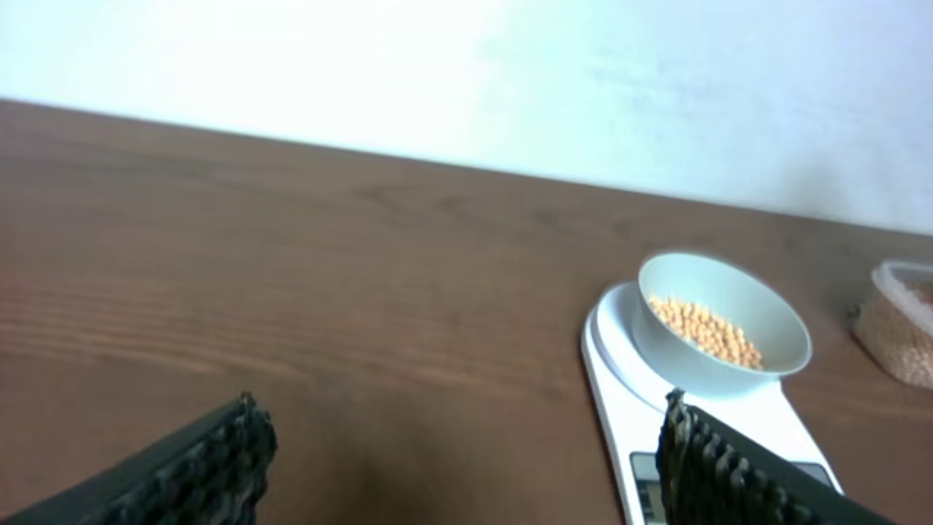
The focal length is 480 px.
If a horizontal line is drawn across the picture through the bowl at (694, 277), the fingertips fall below it.
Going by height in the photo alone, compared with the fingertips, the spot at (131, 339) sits higher.
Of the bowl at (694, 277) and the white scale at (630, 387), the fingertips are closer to the white scale.
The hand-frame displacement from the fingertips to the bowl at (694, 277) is 0.182 m to the right, 0.107 m down and 0.268 m forward.
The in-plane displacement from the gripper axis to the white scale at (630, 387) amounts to 0.111 m to the right and 0.148 m down.
